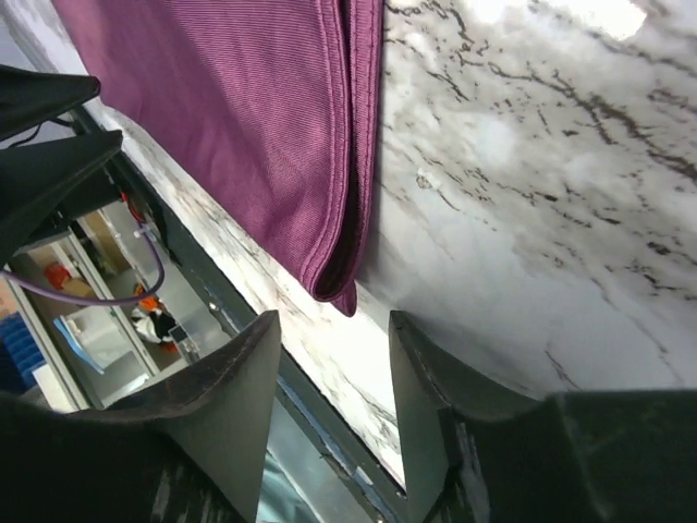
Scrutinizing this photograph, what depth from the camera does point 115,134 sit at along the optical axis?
0.24 metres

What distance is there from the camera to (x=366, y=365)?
0.20 meters

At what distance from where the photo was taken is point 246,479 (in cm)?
10.2

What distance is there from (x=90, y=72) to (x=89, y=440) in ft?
0.91

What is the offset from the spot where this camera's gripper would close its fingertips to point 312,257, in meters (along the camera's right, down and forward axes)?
(-0.006, -0.022, -0.016)

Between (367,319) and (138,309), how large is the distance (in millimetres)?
2253

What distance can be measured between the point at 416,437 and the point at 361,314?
0.267ft

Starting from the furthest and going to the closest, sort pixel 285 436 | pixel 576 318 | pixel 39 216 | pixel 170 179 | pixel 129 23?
pixel 285 436, pixel 170 179, pixel 39 216, pixel 129 23, pixel 576 318

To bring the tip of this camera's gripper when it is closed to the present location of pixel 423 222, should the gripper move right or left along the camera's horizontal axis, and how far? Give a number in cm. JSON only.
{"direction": "right", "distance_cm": 2.5}

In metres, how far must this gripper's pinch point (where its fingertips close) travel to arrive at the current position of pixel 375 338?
0.03

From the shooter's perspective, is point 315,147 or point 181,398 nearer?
point 181,398

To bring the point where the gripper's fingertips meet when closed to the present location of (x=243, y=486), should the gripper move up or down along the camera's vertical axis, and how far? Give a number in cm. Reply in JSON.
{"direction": "down", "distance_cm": 3.3}

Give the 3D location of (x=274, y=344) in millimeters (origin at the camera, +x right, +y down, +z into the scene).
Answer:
(-25, 26, 138)

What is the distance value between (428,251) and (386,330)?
55 mm

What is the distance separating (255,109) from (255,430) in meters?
0.10

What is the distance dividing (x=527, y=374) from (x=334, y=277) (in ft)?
0.20

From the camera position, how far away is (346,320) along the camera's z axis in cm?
18.8

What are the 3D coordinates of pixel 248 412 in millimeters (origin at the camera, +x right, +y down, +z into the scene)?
(-25, 36, 104)

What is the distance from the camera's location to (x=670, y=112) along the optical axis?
59mm

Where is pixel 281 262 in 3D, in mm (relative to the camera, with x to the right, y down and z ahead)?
(-25, -1, 150)

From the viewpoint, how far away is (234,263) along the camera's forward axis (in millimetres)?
286

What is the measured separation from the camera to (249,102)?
0.443ft

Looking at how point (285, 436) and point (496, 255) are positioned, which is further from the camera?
point (285, 436)

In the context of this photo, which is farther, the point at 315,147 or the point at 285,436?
the point at 285,436

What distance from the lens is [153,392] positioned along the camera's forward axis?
80mm

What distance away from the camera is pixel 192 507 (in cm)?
7.1

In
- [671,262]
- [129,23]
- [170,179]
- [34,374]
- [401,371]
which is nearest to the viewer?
[671,262]
